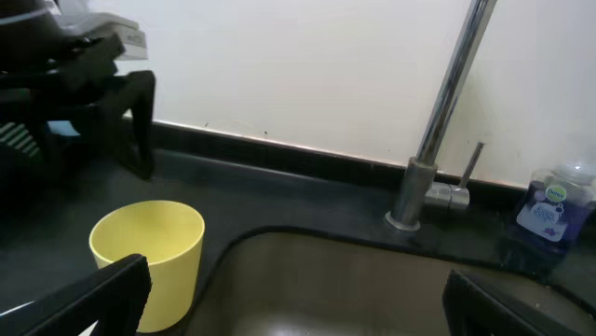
Question: To slide the soap bottle @ x=549, y=210 until it touches the yellow cup @ x=149, y=247, which way, right or left, must the soap bottle @ x=549, y=210 be pushed as seen in the image?
Answer: Left

Question: A card covers exactly one half of the image, left or right. Which half must it be if the yellow cup @ x=149, y=247 is showing?
Answer: Right

Question: Suppose scene points in front of the lens get negative z values. Which object's z is the maximum of the two, the soap bottle @ x=549, y=210 or the yellow cup @ x=149, y=247?
Answer: The yellow cup

Question: Turning the camera which way, left or right, would succeed in moving the soap bottle @ x=549, y=210 toward the centre of the frame?
Answer: Right

